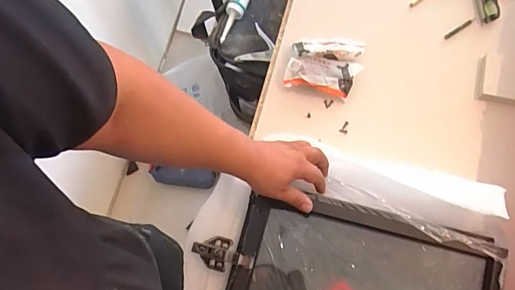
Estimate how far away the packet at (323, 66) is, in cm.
70.5
